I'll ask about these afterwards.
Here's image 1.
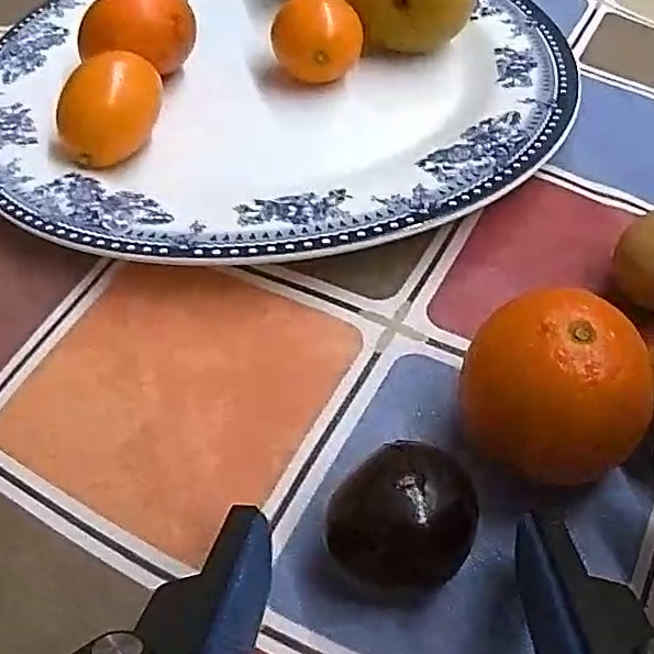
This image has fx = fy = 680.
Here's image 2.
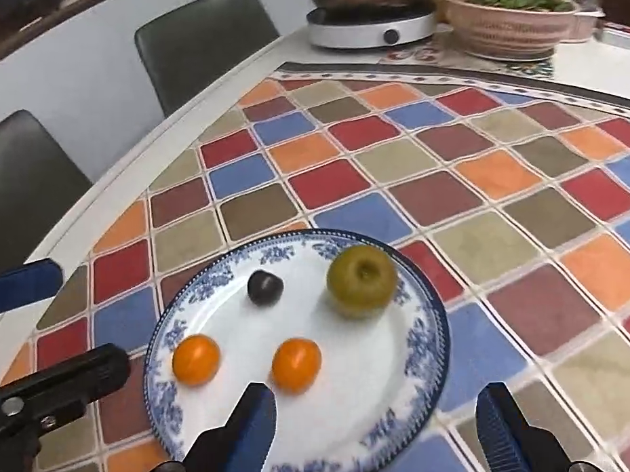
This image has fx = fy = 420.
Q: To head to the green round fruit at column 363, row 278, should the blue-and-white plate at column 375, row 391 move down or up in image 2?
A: up
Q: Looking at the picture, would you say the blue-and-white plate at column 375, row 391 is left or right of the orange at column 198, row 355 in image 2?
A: right
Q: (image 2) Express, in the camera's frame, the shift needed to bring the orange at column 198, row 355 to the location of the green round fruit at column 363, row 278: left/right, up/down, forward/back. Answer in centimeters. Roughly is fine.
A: right: 11 cm; up: 5 cm; forward: 1 cm
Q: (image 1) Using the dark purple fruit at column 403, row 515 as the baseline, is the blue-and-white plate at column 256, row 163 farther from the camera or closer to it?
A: farther
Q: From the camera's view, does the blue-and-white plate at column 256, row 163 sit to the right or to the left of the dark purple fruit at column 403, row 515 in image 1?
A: left
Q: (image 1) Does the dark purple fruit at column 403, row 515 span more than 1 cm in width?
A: yes
